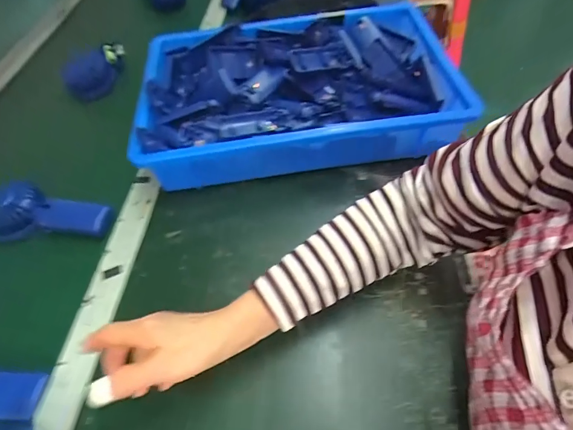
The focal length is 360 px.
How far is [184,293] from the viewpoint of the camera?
418 millimetres

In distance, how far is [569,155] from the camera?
21.4 cm

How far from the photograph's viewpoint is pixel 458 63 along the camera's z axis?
169.6 cm

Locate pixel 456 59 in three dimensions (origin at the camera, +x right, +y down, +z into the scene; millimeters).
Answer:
(787, -719, 1665)

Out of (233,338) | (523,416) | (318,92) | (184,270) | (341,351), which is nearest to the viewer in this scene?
(523,416)

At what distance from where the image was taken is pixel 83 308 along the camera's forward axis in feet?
1.362

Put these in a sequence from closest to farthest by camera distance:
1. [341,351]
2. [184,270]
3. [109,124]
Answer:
1. [341,351]
2. [184,270]
3. [109,124]

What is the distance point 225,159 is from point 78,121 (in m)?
0.393

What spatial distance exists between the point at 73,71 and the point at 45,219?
276 millimetres

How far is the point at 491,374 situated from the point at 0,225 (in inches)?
22.69

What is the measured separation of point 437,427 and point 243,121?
402 mm

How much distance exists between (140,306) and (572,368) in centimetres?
38.8

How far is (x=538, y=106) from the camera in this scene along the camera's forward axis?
0.797 feet

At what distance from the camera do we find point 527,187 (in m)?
0.246

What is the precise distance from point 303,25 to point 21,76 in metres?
0.484

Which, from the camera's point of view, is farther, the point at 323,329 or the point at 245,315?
the point at 323,329

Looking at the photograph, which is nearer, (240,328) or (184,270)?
(240,328)

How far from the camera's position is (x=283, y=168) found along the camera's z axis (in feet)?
1.613

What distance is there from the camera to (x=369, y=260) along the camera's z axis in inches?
13.98

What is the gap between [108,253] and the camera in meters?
0.455

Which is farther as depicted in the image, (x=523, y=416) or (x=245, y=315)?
(x=245, y=315)

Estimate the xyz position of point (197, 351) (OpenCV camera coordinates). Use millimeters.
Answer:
(-71, 110, 294)

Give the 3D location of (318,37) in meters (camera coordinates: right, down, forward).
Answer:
(0.054, -0.301, 0.615)
